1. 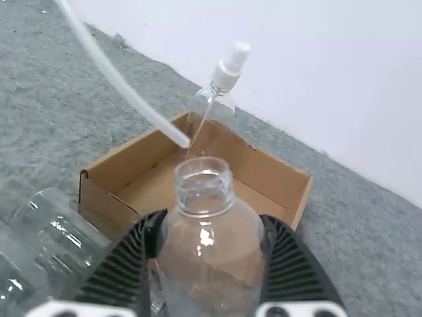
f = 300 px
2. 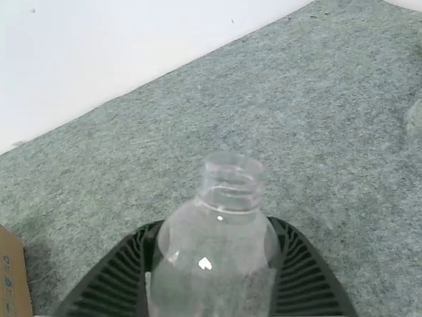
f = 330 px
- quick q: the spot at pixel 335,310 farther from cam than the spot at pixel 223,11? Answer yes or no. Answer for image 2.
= no
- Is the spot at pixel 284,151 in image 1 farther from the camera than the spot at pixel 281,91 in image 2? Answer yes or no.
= yes
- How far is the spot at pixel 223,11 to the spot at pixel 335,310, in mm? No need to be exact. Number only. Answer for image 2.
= 357
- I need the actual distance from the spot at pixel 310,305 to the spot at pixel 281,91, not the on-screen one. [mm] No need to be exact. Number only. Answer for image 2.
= 253
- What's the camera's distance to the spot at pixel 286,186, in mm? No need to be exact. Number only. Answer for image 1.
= 290
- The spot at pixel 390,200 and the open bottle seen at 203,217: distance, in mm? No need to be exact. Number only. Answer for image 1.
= 340
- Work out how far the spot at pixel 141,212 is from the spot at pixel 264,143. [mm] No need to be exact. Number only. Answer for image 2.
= 115
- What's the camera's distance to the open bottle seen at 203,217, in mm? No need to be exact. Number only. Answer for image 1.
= 108
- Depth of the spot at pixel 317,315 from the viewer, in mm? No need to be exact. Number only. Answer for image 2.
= 78
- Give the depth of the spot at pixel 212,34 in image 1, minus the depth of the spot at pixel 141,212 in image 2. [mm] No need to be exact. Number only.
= 189
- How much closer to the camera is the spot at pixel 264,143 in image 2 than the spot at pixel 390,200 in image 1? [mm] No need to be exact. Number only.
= 91
